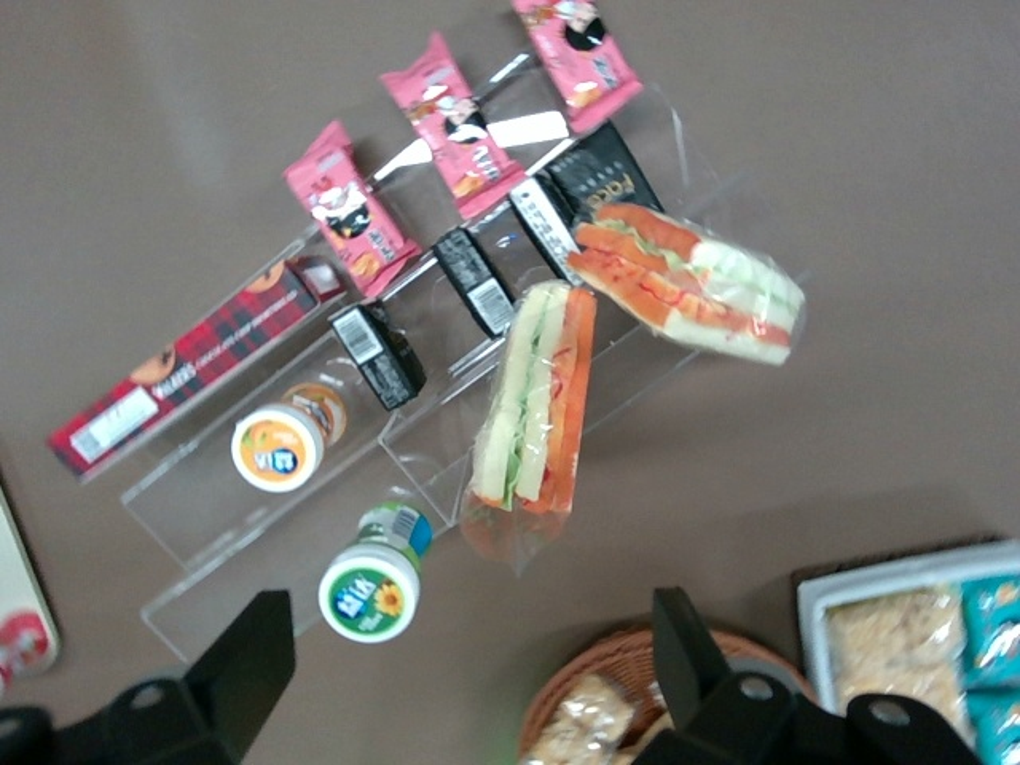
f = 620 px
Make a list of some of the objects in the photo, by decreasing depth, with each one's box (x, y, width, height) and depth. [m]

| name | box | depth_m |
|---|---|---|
| clear acrylic display stand | [123, 16, 610, 644] | 0.592 |
| clear acrylic display stand | [81, 226, 271, 257] | 0.569 |
| brown wicker basket | [520, 626, 294, 131] | 0.569 |
| clear wrapped snack | [521, 674, 113, 91] | 0.557 |
| white tray | [797, 540, 223, 174] | 0.554 |
| clear wrapped snack | [827, 586, 137, 83] | 0.532 |
| pink snack packet | [284, 121, 138, 177] | 0.455 |
| pink snack packet | [381, 32, 143, 188] | 0.439 |
| pink snack packet | [513, 0, 131, 132] | 0.433 |
| red plaid cookie box | [48, 261, 295, 216] | 0.429 |
| black small box | [330, 303, 96, 108] | 0.404 |
| black small box | [543, 123, 120, 103] | 0.397 |
| black small box | [432, 228, 83, 110] | 0.395 |
| white orange-label jar | [231, 384, 115, 108] | 0.391 |
| wrapped sandwich | [461, 280, 135, 284] | 0.306 |
| wrapped sandwich | [567, 204, 238, 161] | 0.284 |

